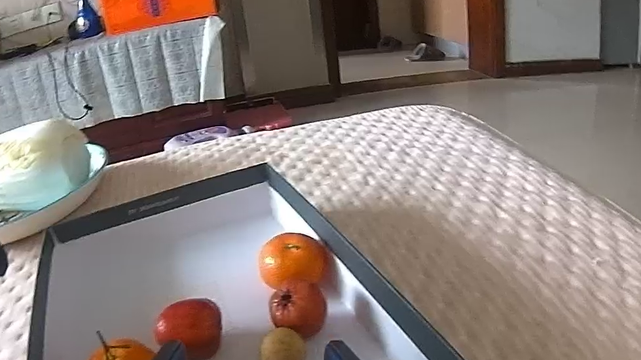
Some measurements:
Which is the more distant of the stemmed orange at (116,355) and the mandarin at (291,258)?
the mandarin
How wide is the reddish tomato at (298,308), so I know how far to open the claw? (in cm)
roughly 3.0 cm
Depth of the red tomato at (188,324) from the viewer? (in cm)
roughly 23.7 cm
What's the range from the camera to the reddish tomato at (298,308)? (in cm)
roughly 24.2 cm
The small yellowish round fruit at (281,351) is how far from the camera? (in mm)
roughly 232 mm
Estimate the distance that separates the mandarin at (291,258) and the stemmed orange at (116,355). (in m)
roughly 0.112 m
